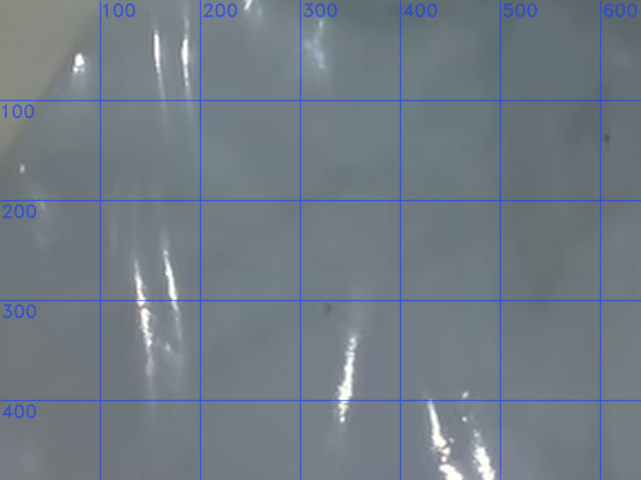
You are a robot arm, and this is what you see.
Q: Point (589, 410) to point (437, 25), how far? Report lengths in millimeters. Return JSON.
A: {"answer_mm": 80}
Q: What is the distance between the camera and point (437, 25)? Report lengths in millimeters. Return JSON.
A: {"answer_mm": 264}
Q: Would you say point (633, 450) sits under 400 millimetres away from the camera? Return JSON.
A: {"answer": true}
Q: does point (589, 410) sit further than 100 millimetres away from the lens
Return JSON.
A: {"answer": true}
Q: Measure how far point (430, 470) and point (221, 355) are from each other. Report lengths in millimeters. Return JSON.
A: {"answer_mm": 46}
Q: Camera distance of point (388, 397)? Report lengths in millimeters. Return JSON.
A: {"answer_mm": 253}
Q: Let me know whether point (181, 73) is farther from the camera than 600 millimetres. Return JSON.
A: {"answer": false}
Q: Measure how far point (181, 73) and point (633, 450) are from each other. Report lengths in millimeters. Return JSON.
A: {"answer_mm": 116}
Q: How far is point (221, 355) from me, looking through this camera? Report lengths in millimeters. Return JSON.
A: {"answer_mm": 263}
